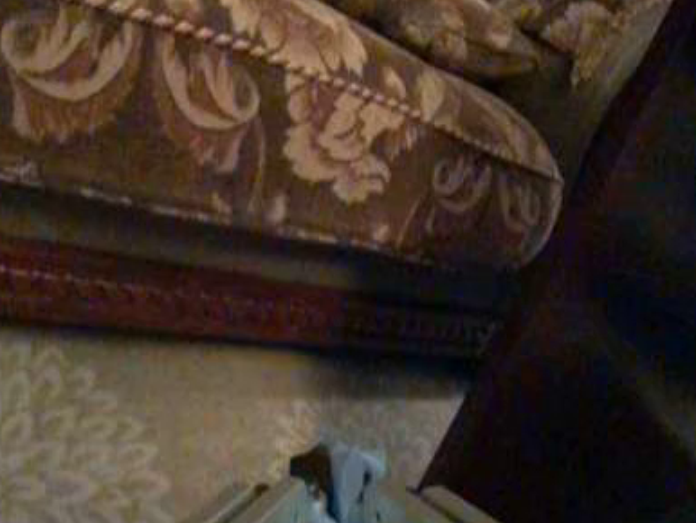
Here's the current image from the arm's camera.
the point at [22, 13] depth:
542 mm
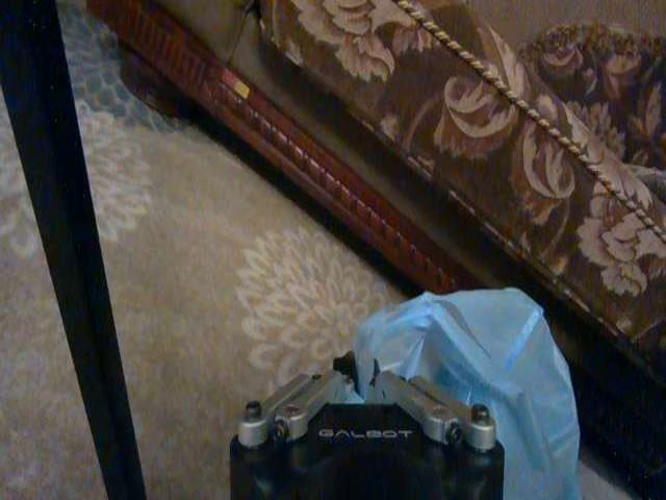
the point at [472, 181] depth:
617 mm
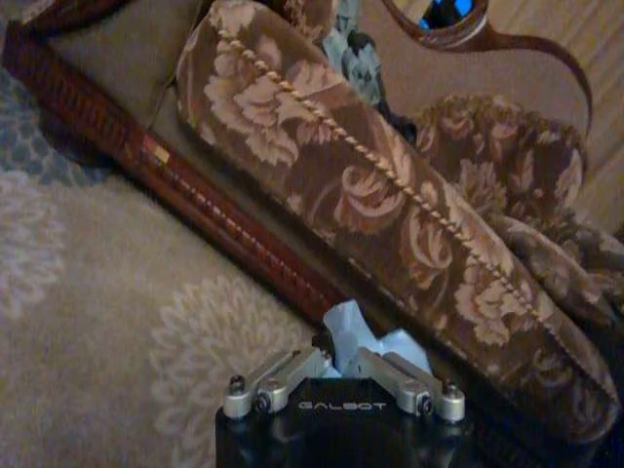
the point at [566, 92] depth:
1543 mm
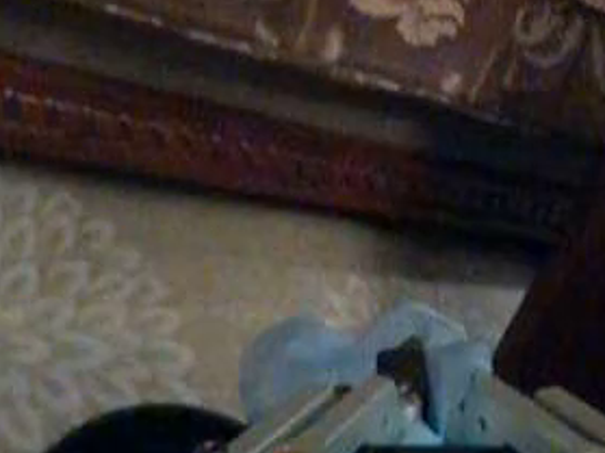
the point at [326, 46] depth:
795 mm
